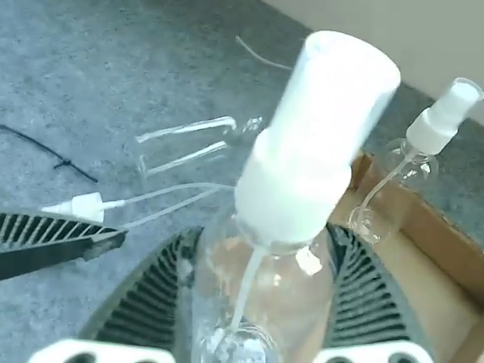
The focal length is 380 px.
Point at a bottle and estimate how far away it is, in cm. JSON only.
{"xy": [403, 169], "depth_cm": 24.1}
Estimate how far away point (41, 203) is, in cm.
28.9
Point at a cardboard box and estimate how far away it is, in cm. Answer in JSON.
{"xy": [469, 306], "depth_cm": 27.9}
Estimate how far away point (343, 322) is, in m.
0.09
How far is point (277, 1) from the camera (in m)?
0.48
